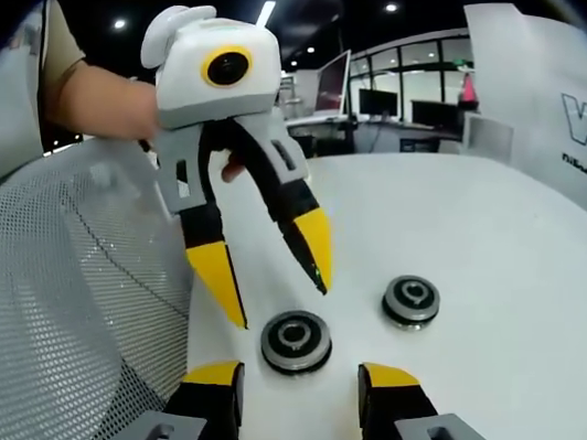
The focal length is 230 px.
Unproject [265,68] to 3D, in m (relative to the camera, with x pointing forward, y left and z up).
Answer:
(0.112, 0.016, 0.086)

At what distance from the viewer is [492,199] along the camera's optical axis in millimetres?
328

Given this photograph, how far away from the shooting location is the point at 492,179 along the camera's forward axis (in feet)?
1.443

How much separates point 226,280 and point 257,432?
0.288ft

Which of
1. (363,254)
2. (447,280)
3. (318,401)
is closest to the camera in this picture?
(318,401)

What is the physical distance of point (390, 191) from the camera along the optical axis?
36.3 centimetres

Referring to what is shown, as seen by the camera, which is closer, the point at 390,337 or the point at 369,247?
the point at 390,337

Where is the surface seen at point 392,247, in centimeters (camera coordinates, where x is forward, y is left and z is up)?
(22.5, -10.2, -2.7)

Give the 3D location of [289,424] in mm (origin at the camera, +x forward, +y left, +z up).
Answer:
(90, 3, -108)

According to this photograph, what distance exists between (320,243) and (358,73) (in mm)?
3923

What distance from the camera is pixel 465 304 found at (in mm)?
143

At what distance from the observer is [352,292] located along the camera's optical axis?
0.578ft

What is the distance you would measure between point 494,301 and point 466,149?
1.553 metres

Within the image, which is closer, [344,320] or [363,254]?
[344,320]

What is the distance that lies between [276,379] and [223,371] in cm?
4.7

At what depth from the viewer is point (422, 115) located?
2083 millimetres

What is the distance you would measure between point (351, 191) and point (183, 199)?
0.980 feet

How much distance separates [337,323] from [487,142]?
5.336ft

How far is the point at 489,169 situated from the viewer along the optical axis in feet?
1.763

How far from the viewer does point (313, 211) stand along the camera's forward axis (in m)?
0.137

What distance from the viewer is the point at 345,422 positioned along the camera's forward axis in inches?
3.41

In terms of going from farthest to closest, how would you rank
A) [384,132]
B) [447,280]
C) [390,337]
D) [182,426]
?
[384,132]
[447,280]
[390,337]
[182,426]

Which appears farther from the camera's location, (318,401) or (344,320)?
(344,320)
